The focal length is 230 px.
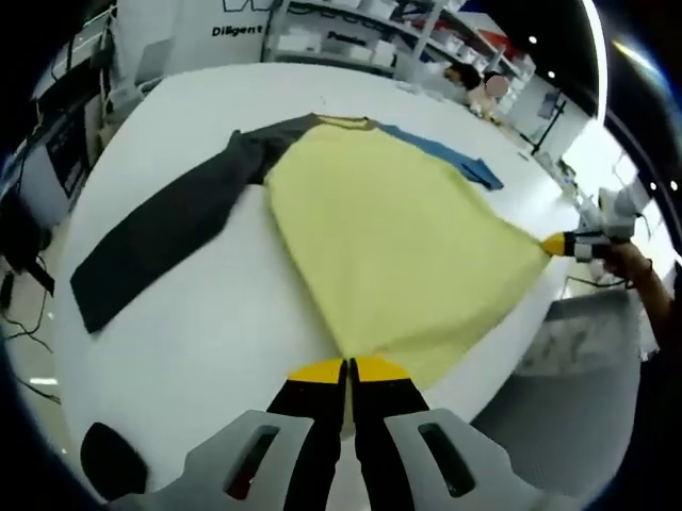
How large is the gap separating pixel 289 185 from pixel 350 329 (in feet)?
0.527

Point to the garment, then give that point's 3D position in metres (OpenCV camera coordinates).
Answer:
(405, 244), at (0.057, -0.010, 0.211)

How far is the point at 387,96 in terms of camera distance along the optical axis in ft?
2.038

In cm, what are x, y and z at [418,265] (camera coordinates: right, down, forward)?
(6.5, 1.0, 19.8)

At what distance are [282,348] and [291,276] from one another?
5.9 cm

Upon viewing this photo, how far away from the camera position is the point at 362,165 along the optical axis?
0.942 ft

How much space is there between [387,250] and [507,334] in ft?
0.596

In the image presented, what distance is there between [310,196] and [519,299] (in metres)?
0.297

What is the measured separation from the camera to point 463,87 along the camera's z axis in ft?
4.304

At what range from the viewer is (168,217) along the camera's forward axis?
0.169 meters

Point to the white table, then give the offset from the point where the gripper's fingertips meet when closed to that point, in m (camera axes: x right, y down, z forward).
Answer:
(214,319), offset (-0.094, -0.003, 0.017)

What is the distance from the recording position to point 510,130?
4.451 feet

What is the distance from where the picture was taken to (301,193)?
22.0cm

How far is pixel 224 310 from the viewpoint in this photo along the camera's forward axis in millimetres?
148

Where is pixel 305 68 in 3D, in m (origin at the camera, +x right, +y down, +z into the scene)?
(-0.160, -0.733, 0.655)

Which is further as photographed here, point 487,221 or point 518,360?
point 487,221

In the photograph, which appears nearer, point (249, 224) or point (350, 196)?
point (249, 224)

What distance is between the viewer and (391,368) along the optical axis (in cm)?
9.2

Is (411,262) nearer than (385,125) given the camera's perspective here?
Yes
